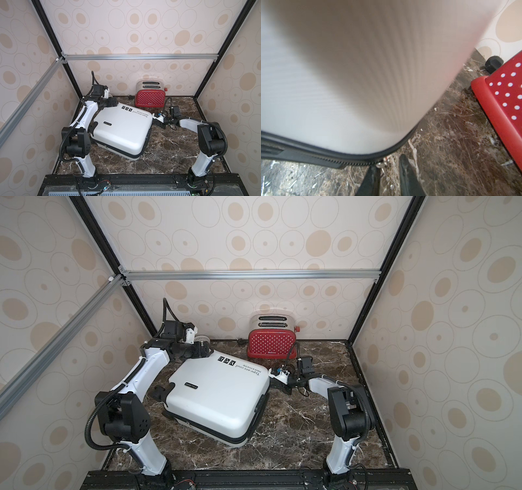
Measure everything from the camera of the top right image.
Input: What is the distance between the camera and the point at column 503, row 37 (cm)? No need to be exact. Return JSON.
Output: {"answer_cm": 34}
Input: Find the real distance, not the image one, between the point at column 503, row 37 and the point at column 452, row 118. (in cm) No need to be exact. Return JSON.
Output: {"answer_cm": 33}
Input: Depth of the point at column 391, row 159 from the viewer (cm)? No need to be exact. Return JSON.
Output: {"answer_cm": 18}
